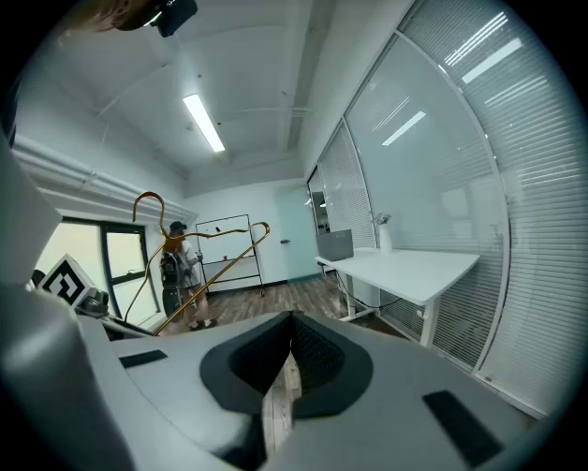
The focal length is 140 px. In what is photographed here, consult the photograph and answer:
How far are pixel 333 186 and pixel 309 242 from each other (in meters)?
1.594

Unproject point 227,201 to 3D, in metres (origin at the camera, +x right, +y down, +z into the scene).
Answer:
(-1.643, -0.845, 3.308)

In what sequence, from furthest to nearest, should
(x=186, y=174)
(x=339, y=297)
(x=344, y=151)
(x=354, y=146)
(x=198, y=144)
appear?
(x=186, y=174)
(x=198, y=144)
(x=339, y=297)
(x=344, y=151)
(x=354, y=146)

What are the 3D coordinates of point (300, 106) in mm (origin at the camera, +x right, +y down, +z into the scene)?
(121, -2588, 2274)

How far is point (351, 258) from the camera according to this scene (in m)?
1.134

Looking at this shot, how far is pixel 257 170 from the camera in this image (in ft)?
11.311

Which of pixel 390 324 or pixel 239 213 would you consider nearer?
pixel 390 324

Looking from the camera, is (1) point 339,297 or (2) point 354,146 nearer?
(2) point 354,146

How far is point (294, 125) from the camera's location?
2.858 m

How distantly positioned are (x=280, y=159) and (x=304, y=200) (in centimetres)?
132.7

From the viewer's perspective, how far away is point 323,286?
9.101ft

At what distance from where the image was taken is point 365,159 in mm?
1304

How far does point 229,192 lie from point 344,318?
11.633ft

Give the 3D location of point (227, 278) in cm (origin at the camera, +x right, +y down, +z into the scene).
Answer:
(-159.9, 102.5, 312.4)

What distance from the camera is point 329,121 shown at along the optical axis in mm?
1745

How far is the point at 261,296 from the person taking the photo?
279.0cm

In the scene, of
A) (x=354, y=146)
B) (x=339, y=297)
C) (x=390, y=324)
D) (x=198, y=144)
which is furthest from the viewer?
(x=198, y=144)

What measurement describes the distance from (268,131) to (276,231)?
7.968 feet

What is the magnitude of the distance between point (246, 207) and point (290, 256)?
5.250 ft

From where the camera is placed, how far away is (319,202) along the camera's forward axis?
3514 millimetres

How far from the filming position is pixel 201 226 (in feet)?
9.544

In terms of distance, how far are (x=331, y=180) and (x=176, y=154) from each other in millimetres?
3570
